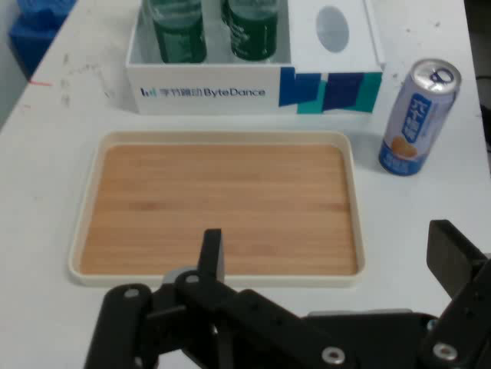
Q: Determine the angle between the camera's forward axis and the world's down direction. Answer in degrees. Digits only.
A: 34
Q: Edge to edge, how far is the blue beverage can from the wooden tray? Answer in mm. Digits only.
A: 30
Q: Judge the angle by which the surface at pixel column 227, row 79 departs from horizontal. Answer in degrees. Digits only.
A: 90
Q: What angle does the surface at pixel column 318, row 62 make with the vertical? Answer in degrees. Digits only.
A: 86
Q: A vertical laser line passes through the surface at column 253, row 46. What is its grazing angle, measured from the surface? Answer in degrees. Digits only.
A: 0
